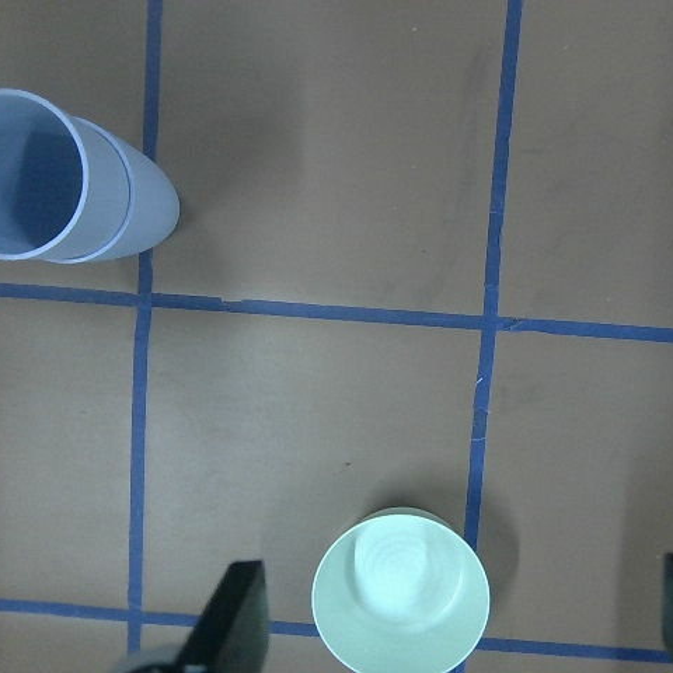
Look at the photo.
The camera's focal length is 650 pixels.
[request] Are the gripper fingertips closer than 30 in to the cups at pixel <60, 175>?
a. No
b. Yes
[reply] b
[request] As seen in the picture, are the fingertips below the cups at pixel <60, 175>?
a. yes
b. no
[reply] a
